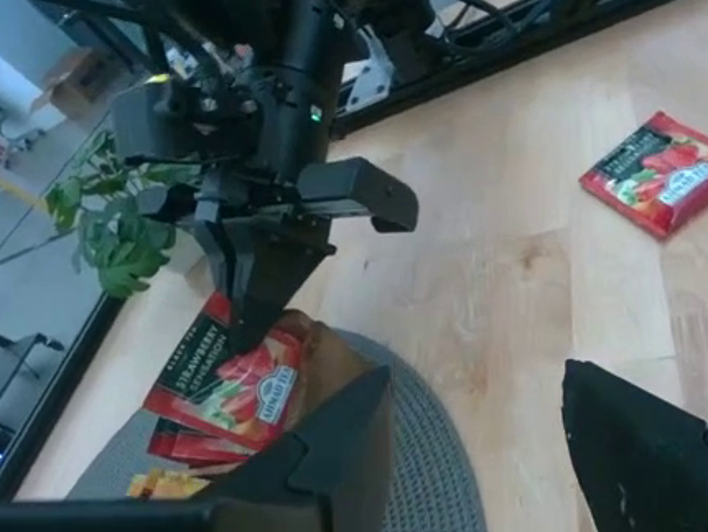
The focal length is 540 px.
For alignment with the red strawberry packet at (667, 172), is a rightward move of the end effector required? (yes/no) yes
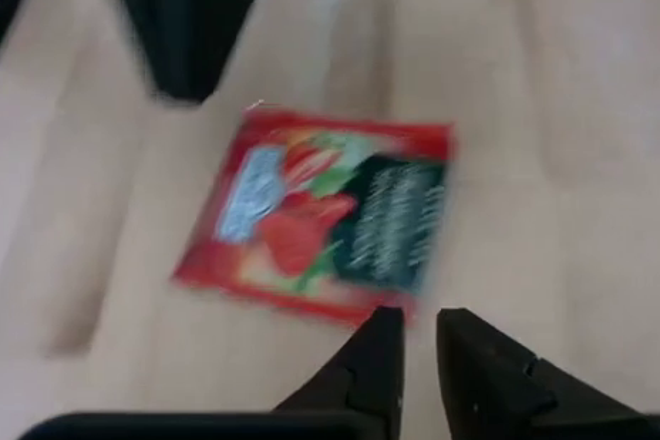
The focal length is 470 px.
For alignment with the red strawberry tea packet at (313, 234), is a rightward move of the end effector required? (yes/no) no
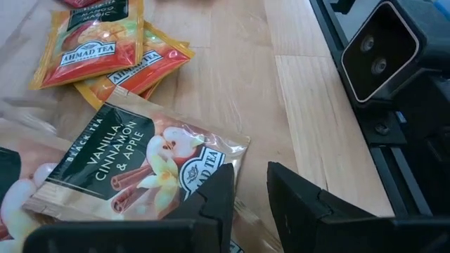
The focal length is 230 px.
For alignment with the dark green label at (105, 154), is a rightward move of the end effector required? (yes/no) no
